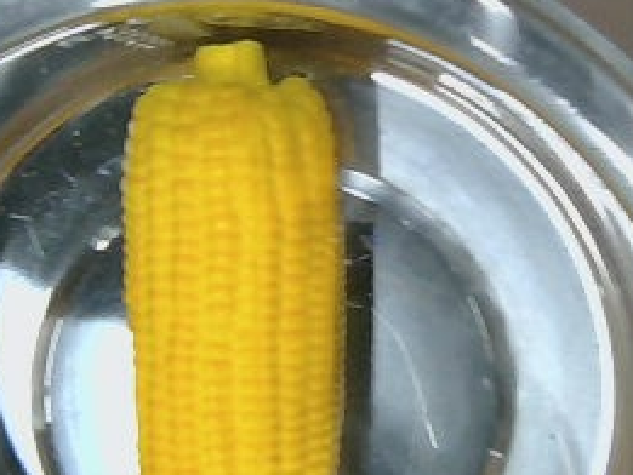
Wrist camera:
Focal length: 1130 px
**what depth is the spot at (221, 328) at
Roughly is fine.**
About 26 cm.

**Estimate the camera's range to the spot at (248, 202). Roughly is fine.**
Around 26 cm.

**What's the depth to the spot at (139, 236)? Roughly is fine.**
Roughly 27 cm from the viewpoint.

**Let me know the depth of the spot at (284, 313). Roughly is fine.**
Close to 27 cm.

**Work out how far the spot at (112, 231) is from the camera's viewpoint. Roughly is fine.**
Roughly 32 cm.

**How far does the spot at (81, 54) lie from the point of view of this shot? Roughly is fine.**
The camera is 26 cm from the spot at (81, 54).

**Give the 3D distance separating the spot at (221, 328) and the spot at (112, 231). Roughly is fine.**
Roughly 7 cm.

